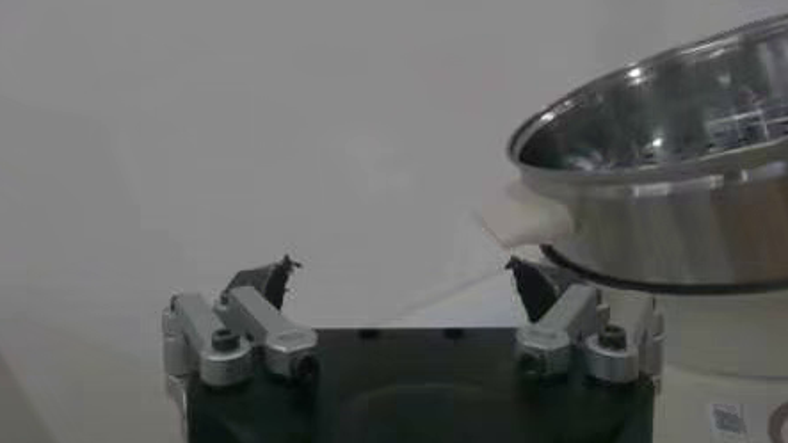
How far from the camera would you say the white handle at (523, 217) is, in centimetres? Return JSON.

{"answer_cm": 36.6}

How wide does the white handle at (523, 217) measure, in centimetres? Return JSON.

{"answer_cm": 4.3}

